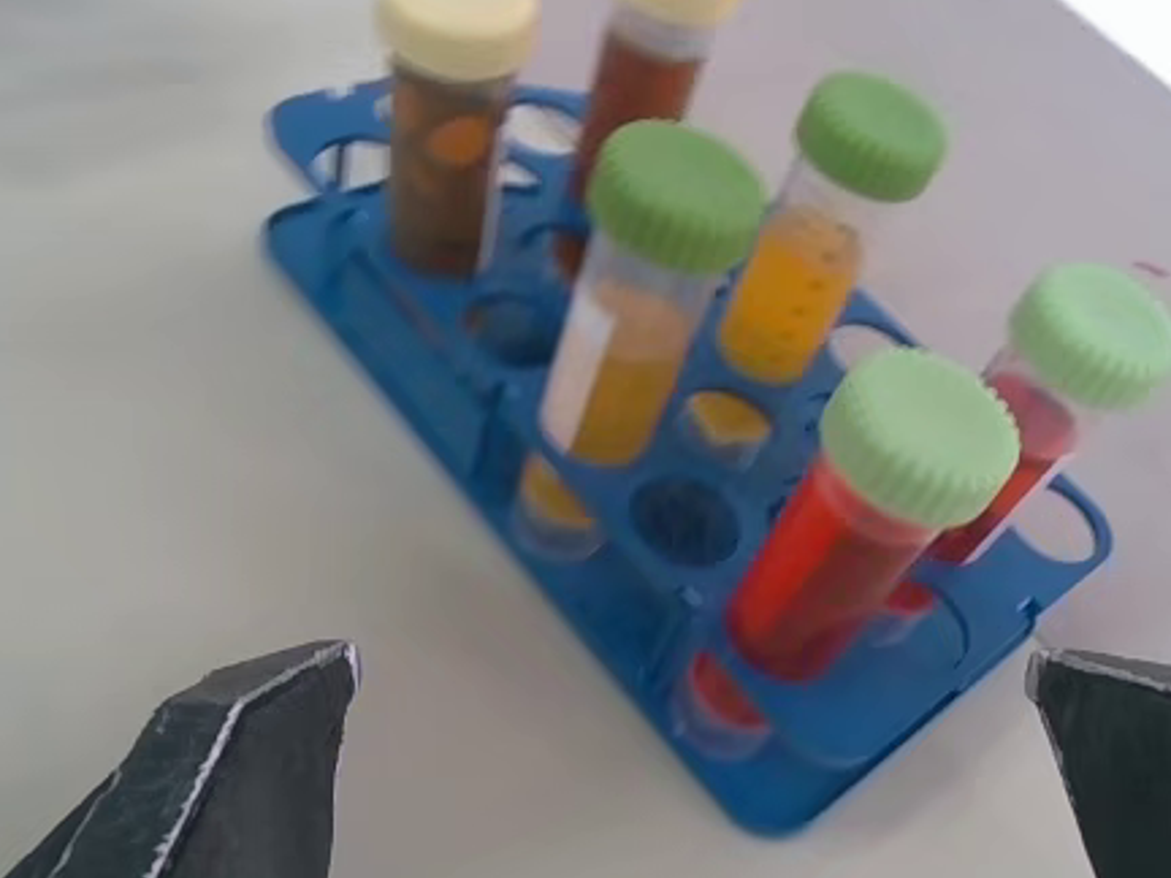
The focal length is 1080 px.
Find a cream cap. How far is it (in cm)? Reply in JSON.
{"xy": [456, 4], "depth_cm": 23.2}
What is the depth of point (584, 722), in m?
0.278
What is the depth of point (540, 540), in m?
0.290
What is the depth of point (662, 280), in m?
0.215
